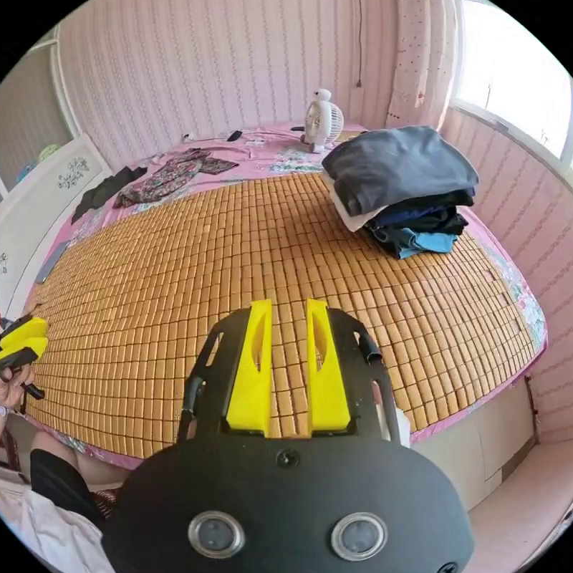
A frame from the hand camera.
Relative to the camera, the spot at (401, 176) sits at a depth of 9.6 inches.
In camera coordinates, the spot at (235, 331) has a depth of 3.5 inches.
The camera's distance to the spot at (370, 152) is greater than its distance to the spot at (247, 405) by 8.1 inches.
The camera sees the spot at (140, 147) at a depth of 39.8 inches.
The distance separating the spot at (114, 261) and the spot at (401, 176) is roughly 26.4 inches.
The camera's distance to the spot at (354, 175) comes out to 10.7 inches.
From the lens, the spot at (114, 261) is about 17.0 inches away.
